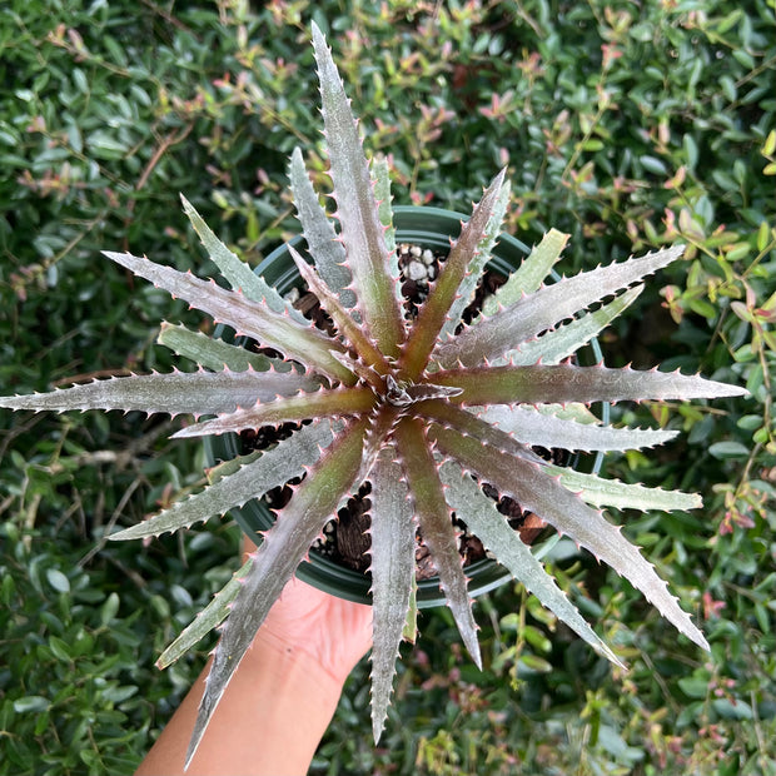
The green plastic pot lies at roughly 37 cm from the camera.
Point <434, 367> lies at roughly 32 cm from the camera.
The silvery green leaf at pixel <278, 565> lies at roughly 29 cm from the camera.
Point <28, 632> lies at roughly 41 cm from the camera.
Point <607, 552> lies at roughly 30 cm from the camera.
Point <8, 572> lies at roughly 41 cm from the camera.
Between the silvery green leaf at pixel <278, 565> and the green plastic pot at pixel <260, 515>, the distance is 8 cm.
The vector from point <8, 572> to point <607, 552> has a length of 26 cm.
